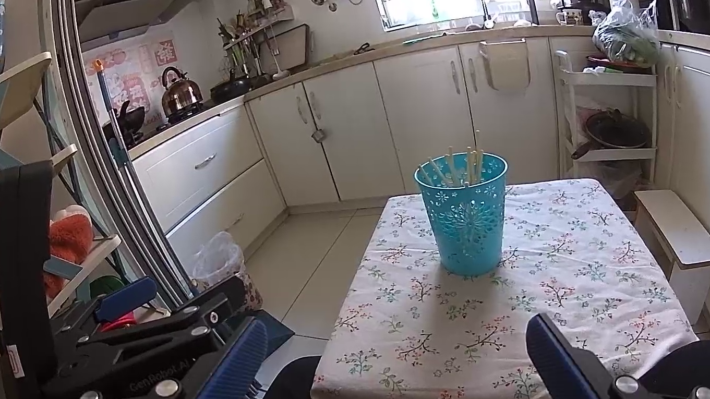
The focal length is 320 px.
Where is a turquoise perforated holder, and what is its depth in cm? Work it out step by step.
Pixel: (465, 215)
Opposite edges: (430, 223), (504, 211)
Apparent size = sqrt((504 - 430)^2 + (223 - 211)^2) = 75 px
Actual size: about 10.8 cm
Depth = focal length * actual size / apparent size = 320 * 10.8 / 75 = 46.1 cm
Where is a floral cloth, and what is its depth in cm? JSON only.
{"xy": [502, 314], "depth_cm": 40.5}
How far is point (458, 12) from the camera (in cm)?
147.6
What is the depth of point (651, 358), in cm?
25.9
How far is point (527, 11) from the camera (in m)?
1.315
